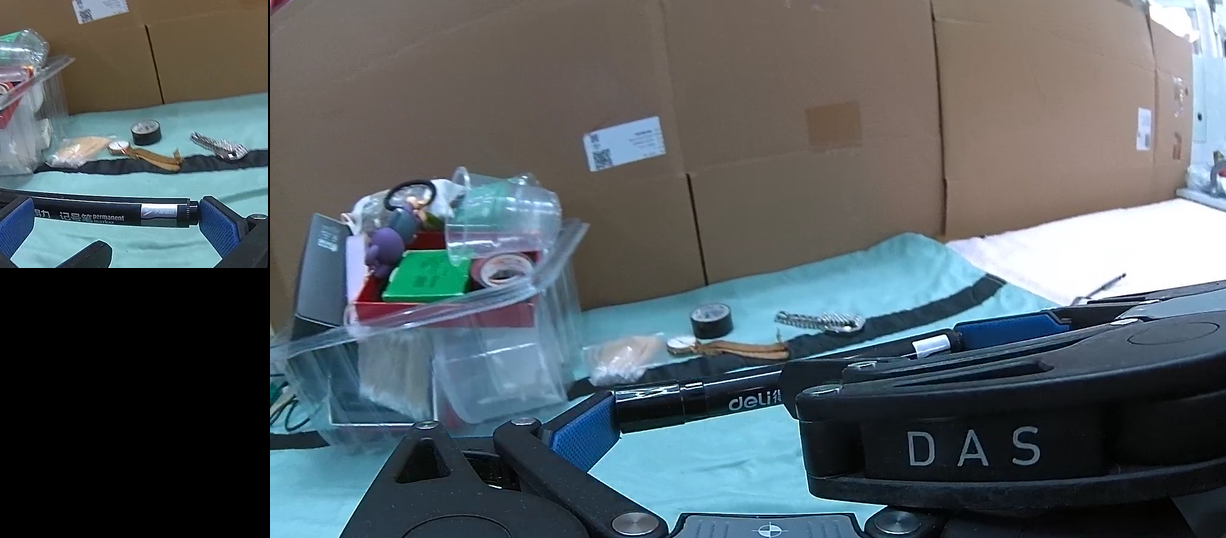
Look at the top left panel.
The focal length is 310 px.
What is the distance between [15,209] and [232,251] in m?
0.079

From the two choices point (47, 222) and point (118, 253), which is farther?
point (47, 222)

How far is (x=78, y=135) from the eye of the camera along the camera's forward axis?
1.531 ft

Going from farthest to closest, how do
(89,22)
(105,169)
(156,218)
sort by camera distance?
(89,22), (105,169), (156,218)

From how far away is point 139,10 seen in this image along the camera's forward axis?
0.433m

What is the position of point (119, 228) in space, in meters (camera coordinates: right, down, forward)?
(-0.012, 0.085, 0.274)

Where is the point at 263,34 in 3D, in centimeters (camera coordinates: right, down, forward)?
(19.0, -14.4, 41.8)

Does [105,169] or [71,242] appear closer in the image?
[71,242]

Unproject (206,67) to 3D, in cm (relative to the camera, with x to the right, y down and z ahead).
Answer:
(10.9, -10.0, 46.0)

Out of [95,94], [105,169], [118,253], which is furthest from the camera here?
[95,94]

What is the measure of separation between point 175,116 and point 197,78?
0.069 m

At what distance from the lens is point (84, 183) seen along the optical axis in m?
0.350

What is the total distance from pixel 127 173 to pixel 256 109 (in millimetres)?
213

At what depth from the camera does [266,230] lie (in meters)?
0.087

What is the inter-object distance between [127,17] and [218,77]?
16.3 cm

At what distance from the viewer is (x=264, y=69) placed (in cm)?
44.5

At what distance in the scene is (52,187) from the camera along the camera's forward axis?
1.159 feet

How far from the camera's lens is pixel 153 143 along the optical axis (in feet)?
1.343

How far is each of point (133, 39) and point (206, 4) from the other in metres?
0.120

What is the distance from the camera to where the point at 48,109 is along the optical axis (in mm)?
423

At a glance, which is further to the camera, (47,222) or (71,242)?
(47,222)

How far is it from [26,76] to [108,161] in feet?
0.485

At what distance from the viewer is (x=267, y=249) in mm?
76
